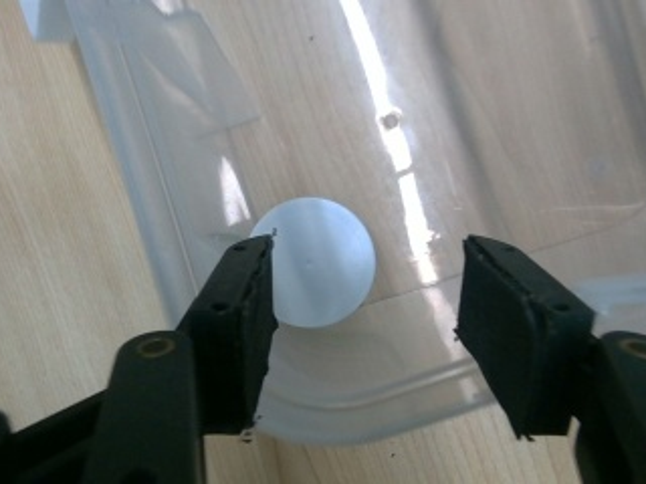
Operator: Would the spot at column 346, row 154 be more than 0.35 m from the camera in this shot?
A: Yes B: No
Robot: B
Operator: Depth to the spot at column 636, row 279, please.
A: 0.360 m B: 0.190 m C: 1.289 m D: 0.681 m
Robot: B
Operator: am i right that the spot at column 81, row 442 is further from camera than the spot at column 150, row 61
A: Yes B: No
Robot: B
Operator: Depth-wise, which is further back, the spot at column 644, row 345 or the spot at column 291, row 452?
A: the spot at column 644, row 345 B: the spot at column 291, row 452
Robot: B
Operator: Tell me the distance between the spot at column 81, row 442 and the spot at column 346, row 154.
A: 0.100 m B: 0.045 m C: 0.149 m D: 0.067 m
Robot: C
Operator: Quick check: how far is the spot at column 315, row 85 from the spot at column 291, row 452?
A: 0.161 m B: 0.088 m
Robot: A
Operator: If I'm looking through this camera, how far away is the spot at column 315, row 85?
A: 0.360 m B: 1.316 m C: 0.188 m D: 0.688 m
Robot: C
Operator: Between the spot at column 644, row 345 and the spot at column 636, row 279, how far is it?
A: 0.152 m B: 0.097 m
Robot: A
